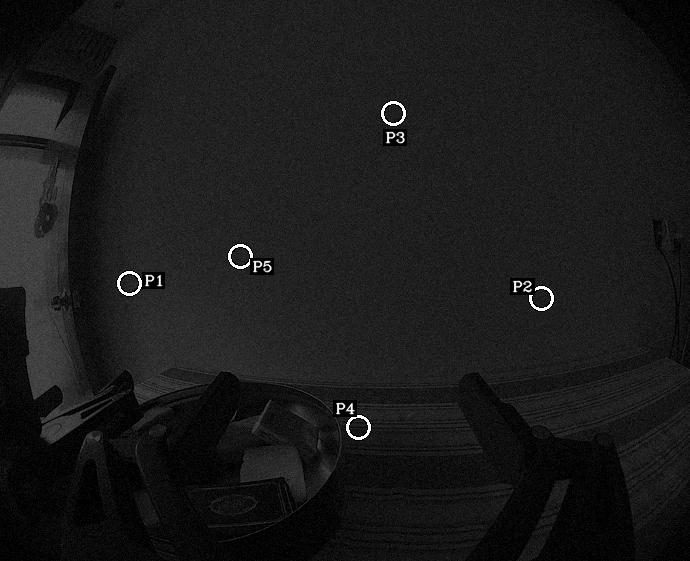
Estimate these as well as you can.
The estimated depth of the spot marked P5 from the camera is 48.8 centimeters.
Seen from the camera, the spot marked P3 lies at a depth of 39.3 centimeters.
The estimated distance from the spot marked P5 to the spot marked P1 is 42.1 centimeters.
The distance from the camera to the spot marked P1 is 57.0 centimeters.
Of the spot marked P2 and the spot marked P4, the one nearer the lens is the spot marked P4.
